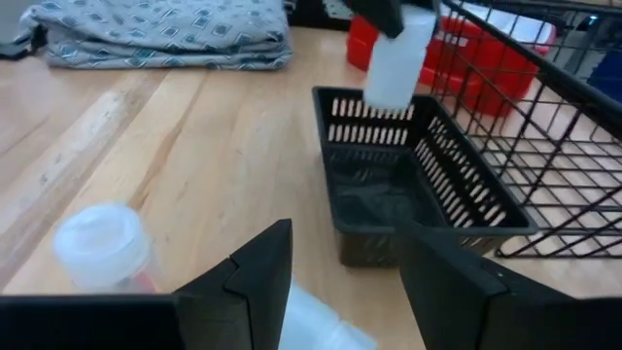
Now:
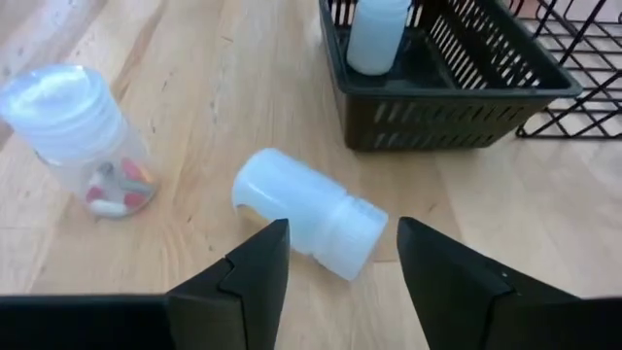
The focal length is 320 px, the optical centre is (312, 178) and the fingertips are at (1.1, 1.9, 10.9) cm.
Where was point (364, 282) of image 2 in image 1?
out of view
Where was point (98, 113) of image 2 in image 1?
[131, 248]
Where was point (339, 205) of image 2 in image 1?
[332, 334]
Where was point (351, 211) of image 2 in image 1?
[343, 340]
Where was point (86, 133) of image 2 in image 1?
[119, 266]
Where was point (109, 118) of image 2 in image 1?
[139, 250]
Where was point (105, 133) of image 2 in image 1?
[134, 263]
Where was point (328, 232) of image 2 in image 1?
out of view
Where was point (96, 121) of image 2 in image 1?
[129, 254]
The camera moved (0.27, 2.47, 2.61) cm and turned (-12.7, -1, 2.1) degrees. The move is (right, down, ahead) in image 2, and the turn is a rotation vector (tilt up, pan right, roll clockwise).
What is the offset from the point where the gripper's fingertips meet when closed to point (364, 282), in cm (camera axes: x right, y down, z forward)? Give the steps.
Match in image 1: out of view, so can't triangulate
Estimated depth ≈ 14.0 cm
Right of the camera = (x - centre x) * depth / focal length = (364 - 312) * 14.0 / 320 = 2.3 cm
Down from the camera = (y - centre y) * depth / focal length = (282 - 178) * 14.0 / 320 = 4.5 cm
From the fingertips = (right, down, depth) - fingertips = (2.3, 4.5, 14.0) - (1.1, 1.9, 10.9) = (1.2, 2.6, 3.1) cm
Between the fingers? no
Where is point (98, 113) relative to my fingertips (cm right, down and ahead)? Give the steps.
Match in image 1: (131, 248)
Lens distortion: small
With the camera's turn undone = (131, 248) rotated by (12.7, 1, -2.1) degrees = (144, 182)
Disparity in y = 182 - 113 = 69 px
Pixels from centre = 182 - 178 = 4 px
Depth = (focal length * move down - pixels from centre * move ahead) / disparity = (320 * 2.47 - 4 * 2.61) / 69 = (790.4 - 10.44) / 69 = 779.96 / 69 = 11.3 cm
Right of the camera = (x - centre x) * depth / focal length = (98 - 312) * 11.3 / 320 = -7.6 cm
Down from the camera = (y - centre y) * depth / focal length = (113 - 178) * 11.3 / 320 = -2.3 cm
From the fingertips = (right, down, depth) - fingertips = (-7.6, -2.3, 11.3) - (1.1, 1.9, 10.9) = (-8.7, -4.2, 0.4) cm
Between the fingers? no
